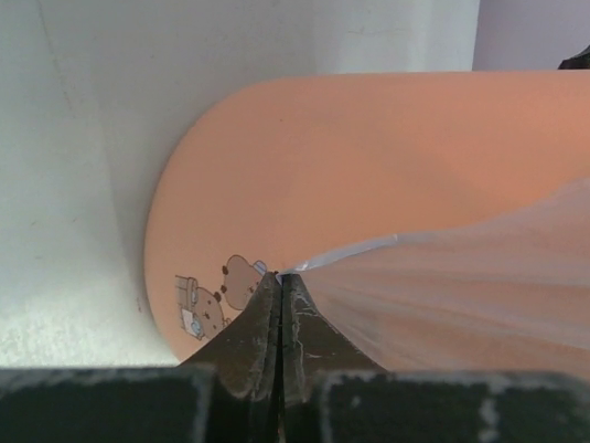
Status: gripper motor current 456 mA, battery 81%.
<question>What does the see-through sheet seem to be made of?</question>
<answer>Thin clear plastic</answer>
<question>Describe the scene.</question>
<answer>A dark gripper is at the edge of a clear sheet lying over a flat orange item with rounded corners. The orange item has small cartoon animals printed on it and rests on a pale surface. A small dark object is partly visible at the upper right edge.</answer>
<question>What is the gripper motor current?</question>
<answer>456 mA</answer>
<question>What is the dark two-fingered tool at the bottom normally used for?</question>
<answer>Gripping and picking things up</answer>
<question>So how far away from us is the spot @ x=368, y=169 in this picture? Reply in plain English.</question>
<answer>The spot @ x=368, y=169 is at a depth of 18 cm.</answer>
